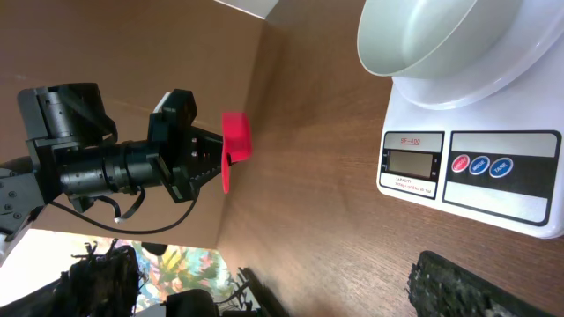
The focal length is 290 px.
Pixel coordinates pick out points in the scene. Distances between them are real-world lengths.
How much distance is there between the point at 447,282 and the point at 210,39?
101.9cm

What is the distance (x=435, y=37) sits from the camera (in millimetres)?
230

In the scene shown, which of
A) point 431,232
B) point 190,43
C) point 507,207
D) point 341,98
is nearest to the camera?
point 507,207

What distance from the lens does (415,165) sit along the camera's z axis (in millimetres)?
252

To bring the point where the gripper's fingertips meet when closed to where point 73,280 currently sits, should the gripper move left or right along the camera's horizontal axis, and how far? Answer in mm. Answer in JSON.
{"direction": "left", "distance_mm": 49}

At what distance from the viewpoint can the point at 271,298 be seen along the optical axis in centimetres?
49.9

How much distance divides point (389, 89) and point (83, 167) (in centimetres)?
34.9

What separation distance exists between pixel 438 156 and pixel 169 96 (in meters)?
0.313

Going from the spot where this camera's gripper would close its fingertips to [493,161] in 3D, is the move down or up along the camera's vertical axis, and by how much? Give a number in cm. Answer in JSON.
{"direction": "up", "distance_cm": 3.3}

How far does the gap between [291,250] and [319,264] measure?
0.090 metres

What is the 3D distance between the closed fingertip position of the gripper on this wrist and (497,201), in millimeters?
171

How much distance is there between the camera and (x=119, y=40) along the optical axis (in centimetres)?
86.0

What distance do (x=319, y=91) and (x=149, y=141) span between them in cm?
30.3

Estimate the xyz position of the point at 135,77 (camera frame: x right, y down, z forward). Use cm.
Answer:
(-44.5, -25.1, 87.8)

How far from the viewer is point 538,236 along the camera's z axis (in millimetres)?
167

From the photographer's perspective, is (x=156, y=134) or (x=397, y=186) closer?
(x=397, y=186)

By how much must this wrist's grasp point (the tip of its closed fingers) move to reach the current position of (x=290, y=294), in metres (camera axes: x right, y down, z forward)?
(0.017, 0.178, 0.349)

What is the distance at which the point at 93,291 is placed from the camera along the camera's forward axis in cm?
7.2

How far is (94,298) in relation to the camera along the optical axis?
0.240 feet

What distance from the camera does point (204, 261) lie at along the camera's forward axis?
222.3 centimetres

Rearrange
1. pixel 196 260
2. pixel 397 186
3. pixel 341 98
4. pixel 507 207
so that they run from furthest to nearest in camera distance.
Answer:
pixel 196 260 → pixel 341 98 → pixel 397 186 → pixel 507 207

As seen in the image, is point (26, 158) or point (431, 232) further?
point (26, 158)

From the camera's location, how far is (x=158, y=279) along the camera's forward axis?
6.969 ft

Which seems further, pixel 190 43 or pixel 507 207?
pixel 190 43

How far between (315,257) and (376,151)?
0.175 m

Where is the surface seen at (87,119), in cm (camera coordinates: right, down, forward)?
(-20.2, -4.1, 29.9)

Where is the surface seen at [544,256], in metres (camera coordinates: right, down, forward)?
(0.161, 0.060, 0.173)
